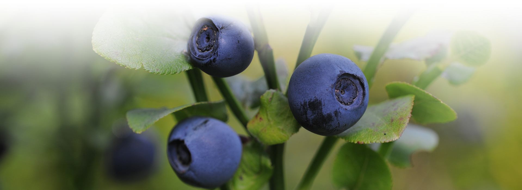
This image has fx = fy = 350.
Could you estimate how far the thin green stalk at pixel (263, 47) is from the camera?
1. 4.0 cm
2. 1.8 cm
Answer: 1. 4.0 cm
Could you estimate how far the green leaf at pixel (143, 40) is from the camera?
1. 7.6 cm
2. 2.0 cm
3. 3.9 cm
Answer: 3. 3.9 cm
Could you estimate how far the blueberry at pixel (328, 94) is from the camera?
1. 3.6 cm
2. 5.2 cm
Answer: 1. 3.6 cm
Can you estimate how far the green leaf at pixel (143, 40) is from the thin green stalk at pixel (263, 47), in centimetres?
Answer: 1.3 cm
